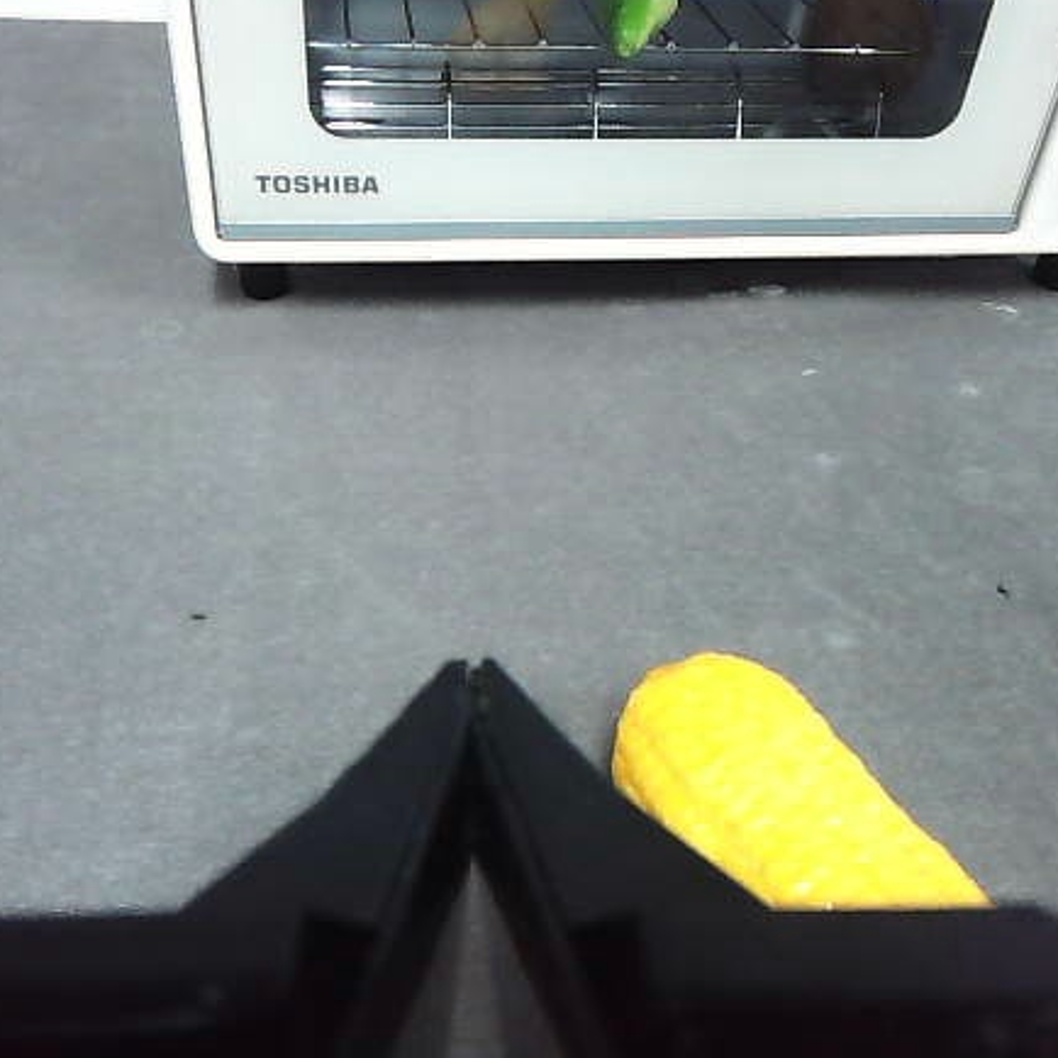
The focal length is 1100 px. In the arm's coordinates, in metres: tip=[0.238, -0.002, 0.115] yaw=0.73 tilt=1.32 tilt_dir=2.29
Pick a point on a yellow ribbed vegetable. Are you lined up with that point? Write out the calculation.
Yellow ribbed vegetable: at (771, 786)
Going straight down, the gripper lands: below the image
Offset right in the image ≈ 0.056 m
Offset up in the image ≈ 0.046 m
Image right, in the arm's axes = (cos(yaw), sin(yaw)) = (cos(0.73), sin(0.73)) = (0.745, 0.667)
Image up, in the arm's axes = (-sin(yaw), cos(yaw)) = (-0.667, 0.745)
Move = offset right · image right + offset up · image up = 0.056 · (0.745, 0.667) + 0.046 · (-0.667, 0.745) = (0.011, 0.072) m
Goal = tip + move = (0.238, -0.002) + (0.011, 0.072) = (0.249, 0.070) m
Distance to move = √(0.011² + 0.072²) = 0.073 m
Lined up (within 0.02 m)? 0.073 ≥ 0.02, so no
